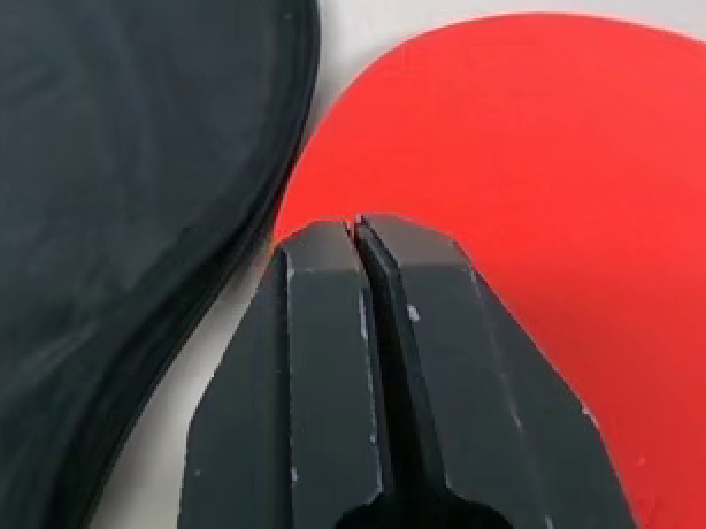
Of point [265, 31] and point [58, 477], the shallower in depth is point [58, 477].
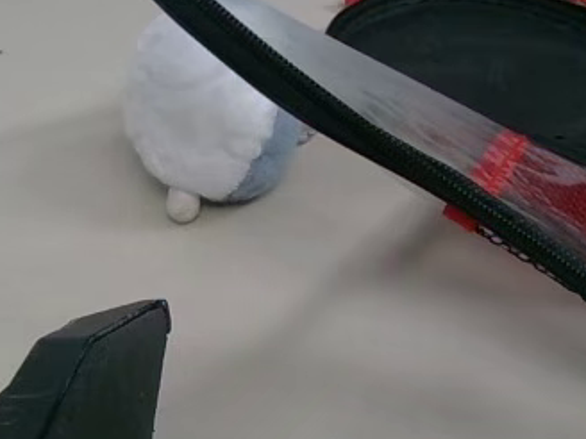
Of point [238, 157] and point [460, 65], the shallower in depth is point [238, 157].
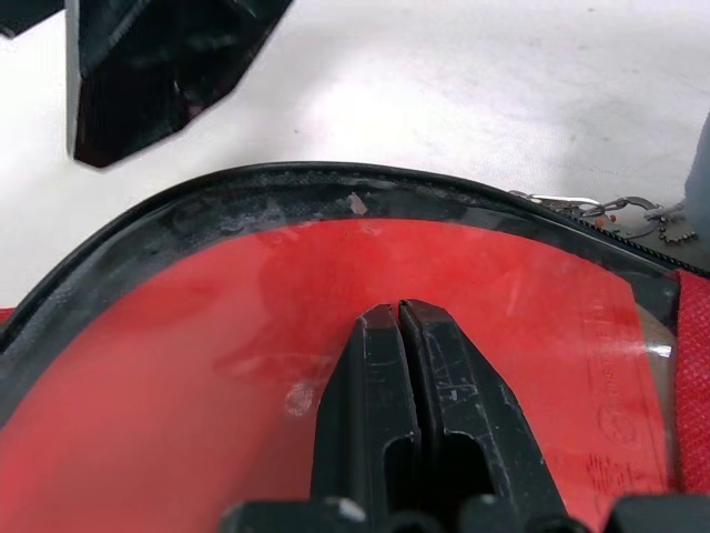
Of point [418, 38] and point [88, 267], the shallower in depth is point [88, 267].
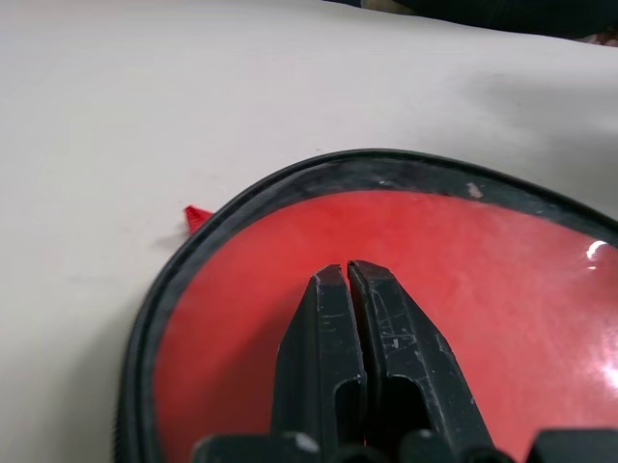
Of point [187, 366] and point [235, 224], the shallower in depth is point [187, 366].
